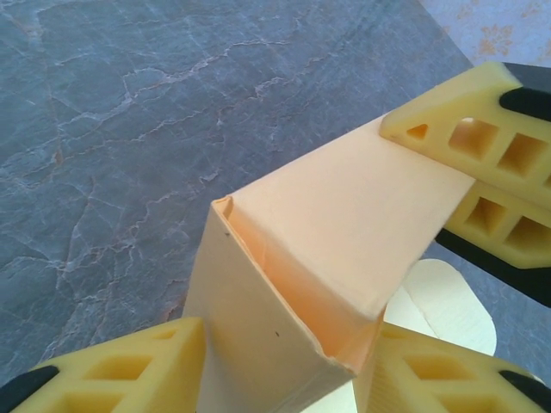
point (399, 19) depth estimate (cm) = 48
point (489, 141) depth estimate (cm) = 9
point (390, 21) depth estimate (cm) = 46
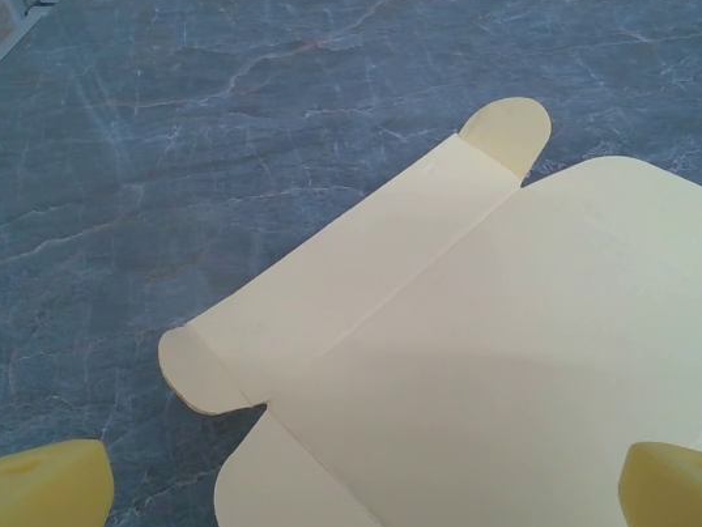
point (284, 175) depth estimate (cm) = 24
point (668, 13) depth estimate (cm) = 31
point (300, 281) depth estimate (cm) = 20
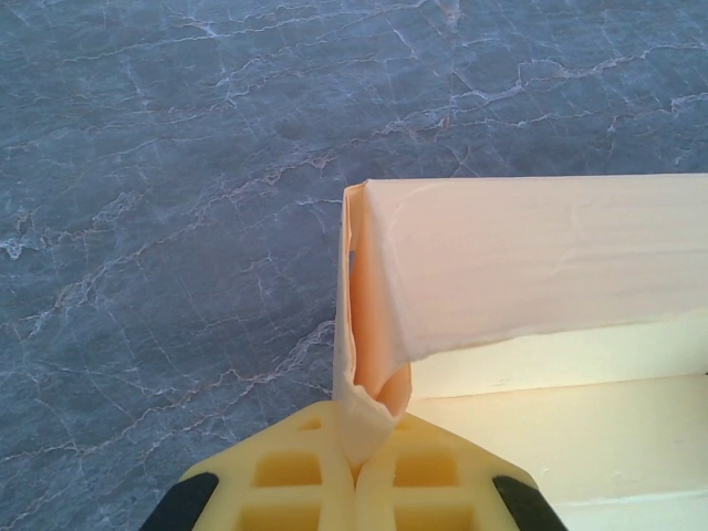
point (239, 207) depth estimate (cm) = 18
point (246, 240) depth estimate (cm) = 18
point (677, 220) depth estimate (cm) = 7
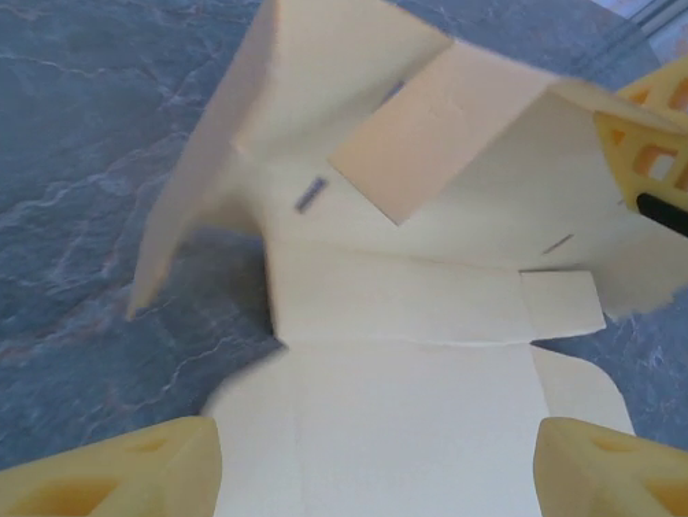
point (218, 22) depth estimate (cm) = 24
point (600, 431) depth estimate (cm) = 8
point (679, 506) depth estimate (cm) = 7
